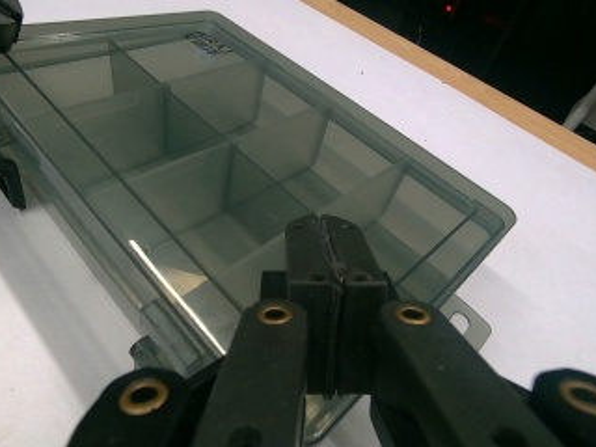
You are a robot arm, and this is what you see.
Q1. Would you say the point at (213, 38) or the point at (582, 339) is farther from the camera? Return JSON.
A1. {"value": "point at (213, 38)"}

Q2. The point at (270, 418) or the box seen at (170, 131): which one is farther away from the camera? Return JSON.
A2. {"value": "box seen at (170, 131)"}

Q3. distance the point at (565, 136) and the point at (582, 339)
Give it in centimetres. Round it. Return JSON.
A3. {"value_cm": 26}

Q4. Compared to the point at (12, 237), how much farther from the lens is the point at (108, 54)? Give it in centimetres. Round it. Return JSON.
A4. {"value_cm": 4}

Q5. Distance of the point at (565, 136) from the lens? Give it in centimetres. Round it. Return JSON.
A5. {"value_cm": 38}

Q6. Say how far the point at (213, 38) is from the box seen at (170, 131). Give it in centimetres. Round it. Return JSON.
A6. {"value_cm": 7}

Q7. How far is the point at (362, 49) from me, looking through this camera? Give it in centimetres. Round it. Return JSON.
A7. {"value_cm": 36}

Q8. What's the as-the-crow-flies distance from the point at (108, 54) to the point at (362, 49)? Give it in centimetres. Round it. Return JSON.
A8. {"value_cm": 23}

